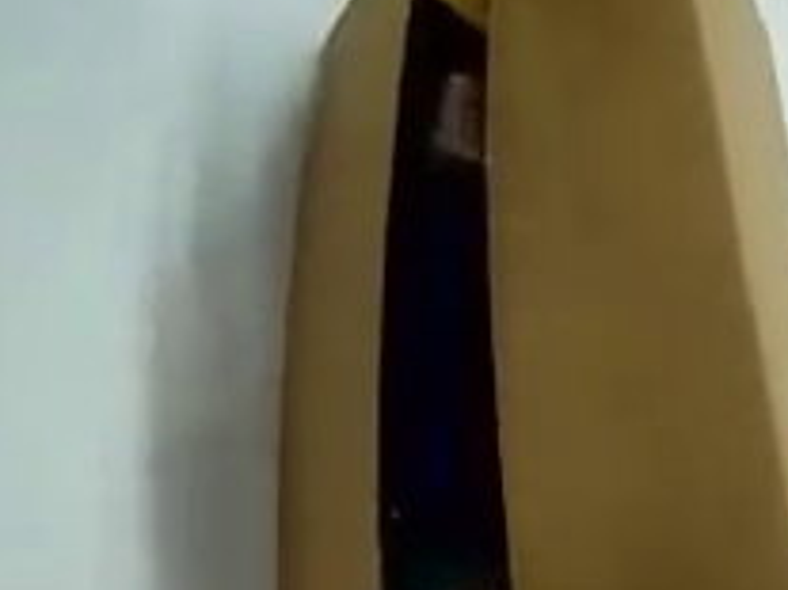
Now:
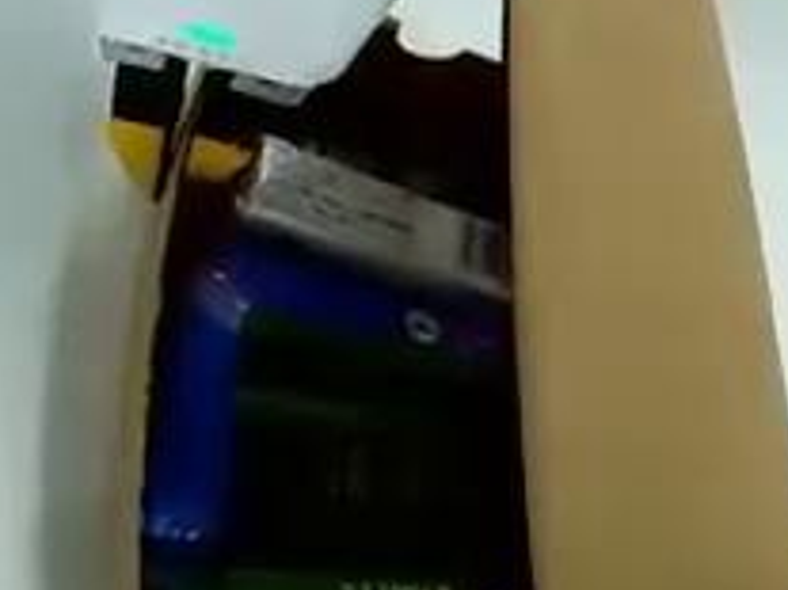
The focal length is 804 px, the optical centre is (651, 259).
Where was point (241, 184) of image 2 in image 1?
[429, 126]
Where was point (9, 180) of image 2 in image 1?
[137, 132]
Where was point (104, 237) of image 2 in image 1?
[251, 192]
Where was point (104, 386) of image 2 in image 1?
[262, 356]
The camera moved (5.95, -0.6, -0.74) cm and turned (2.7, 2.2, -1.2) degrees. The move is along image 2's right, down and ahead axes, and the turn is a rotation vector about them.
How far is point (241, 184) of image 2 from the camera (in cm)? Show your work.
Match in image 1: (429, 126)
Lens distortion: too large to triangulate
Depth ≈ 23.7 cm
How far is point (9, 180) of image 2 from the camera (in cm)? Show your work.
Match in image 1: (137, 132)
Lens distortion: too large to triangulate
Depth ≈ 22.3 cm
